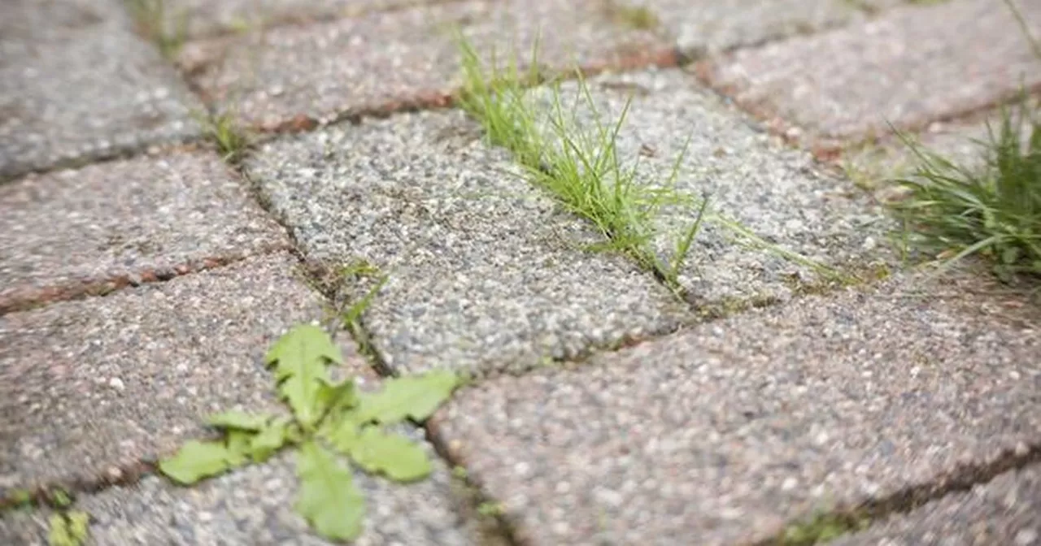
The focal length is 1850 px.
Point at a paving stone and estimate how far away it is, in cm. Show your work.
Pixel: (457, 244)
Edges: (263, 148), (660, 331)
Size in pixels = √((660 - 263)² + (331 - 148)²) = 437 px
Real size ≈ 15.7 cm
Distance from the camera = focal length × real size / size in pixels = 1850 × 15.7 / 437 = 66.5 cm
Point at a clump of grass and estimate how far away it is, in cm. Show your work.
Pixel: (573, 159)
Edges: (459, 43), (684, 259)
Size in pixels = √((684 - 459)² + (259 - 43)²) = 312 px
Real size ≈ 11.7 cm
Distance from the camera = focal length × real size / size in pixels = 1850 × 11.7 / 312 = 69.4 cm
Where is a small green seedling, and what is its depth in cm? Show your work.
Pixel: (322, 433)
Edges: (159, 464), (459, 383)
Size in pixels = √((459 - 159)² + (464 - 383)²) = 311 px
Real size ≈ 9.8 cm
Distance from the camera = focal length × real size / size in pixels = 1850 × 9.8 / 311 = 58.3 cm
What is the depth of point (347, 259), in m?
0.66
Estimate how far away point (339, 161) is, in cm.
72.1
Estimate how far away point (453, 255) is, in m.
0.66
